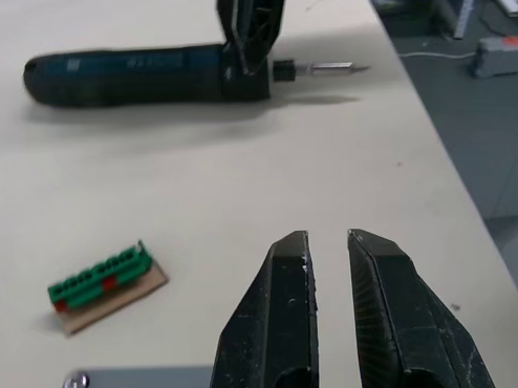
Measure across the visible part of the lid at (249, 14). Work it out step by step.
Actual size ≈ 3.8 cm
Endpoints: (218, 13), (281, 17)
Size in the image = √((281 − 218)² + (17 − 13)²) = 63 px
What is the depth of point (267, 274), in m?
0.07
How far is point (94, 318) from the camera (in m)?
0.19
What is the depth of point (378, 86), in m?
0.31
